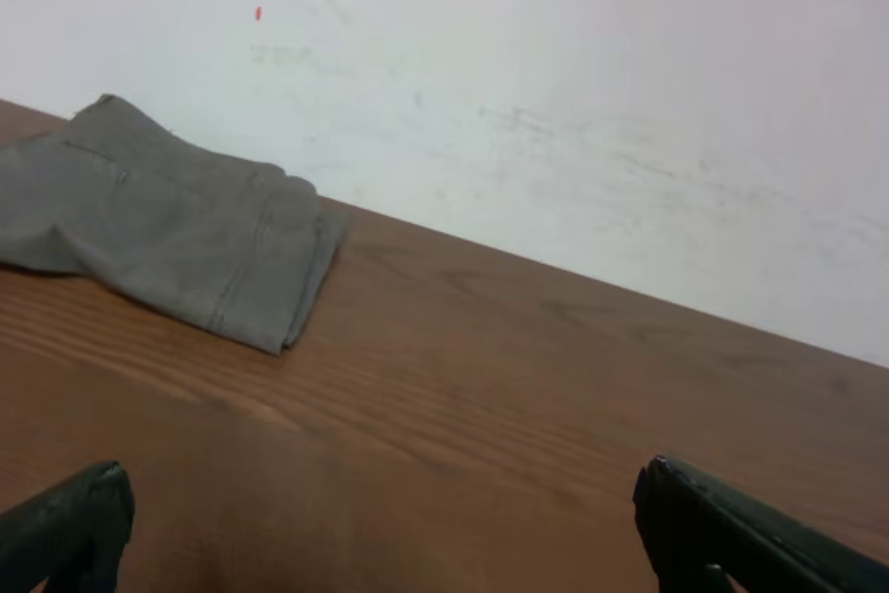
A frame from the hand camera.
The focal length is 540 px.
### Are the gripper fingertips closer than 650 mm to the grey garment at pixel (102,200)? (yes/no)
Yes

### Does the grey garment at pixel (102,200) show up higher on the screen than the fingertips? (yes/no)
Yes

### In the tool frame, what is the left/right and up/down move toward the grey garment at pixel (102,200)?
Left: 213 mm, then down: 38 mm

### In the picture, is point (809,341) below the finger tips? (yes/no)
No

